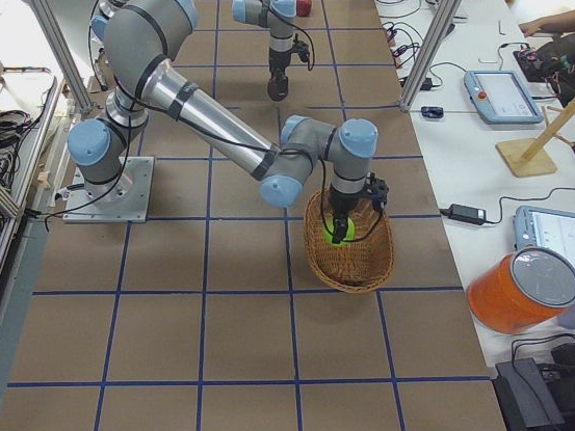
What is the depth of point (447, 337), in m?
0.997
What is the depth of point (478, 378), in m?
0.944
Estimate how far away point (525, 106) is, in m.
1.469
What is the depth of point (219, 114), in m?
0.724
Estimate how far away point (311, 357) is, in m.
0.976
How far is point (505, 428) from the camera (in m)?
0.889
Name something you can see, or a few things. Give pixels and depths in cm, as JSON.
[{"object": "black power adapter", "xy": [460, 213], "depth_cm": 125.4}, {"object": "blue teach pendant tablet", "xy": [499, 98], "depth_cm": 152.0}, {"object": "aluminium frame post", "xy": [446, 16], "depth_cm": 109.8}, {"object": "orange plastic bucket", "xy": [523, 289], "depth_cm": 92.0}, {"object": "wooden stand", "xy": [525, 158], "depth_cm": 137.1}]
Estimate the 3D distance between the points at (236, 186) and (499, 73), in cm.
124.5
